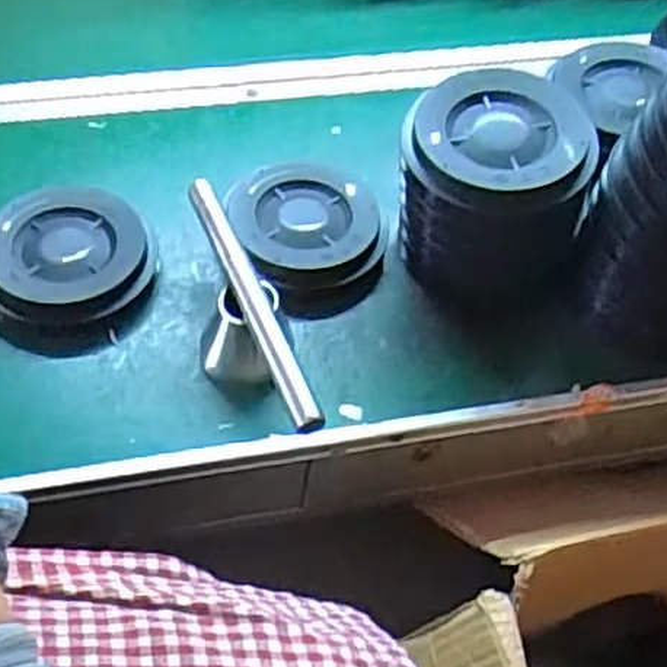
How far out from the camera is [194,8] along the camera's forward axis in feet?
2.892

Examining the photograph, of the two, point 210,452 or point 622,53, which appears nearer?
point 210,452

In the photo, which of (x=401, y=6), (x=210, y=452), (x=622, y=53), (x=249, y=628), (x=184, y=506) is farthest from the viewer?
(x=401, y=6)

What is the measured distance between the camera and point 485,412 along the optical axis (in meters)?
0.588

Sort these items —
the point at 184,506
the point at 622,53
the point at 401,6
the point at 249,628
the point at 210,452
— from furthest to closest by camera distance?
the point at 401,6
the point at 622,53
the point at 184,506
the point at 210,452
the point at 249,628

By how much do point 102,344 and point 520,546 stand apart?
0.301m

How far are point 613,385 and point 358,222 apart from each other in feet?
0.687

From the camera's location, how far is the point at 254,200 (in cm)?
65.2

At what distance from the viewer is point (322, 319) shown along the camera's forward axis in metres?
0.619

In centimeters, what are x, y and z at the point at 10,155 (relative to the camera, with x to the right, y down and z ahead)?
(-25.4, -14.0, 69.3)

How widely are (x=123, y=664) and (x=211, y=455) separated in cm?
19.1

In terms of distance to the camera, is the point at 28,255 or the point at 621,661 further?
the point at 621,661

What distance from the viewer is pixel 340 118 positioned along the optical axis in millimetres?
752

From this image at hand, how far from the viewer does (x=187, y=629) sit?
385 millimetres

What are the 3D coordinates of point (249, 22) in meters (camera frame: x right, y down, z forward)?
(-0.083, -0.308, 0.880)

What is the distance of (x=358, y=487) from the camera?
2.186 ft

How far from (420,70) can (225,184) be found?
0.242 m

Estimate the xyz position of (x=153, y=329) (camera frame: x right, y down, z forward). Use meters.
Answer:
(-0.122, -0.002, 0.599)

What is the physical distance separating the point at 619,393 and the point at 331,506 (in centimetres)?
23.5

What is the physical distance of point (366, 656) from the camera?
15.84 inches

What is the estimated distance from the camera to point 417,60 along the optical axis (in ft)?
2.645

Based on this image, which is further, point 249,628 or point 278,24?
point 278,24

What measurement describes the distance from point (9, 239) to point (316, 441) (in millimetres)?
251
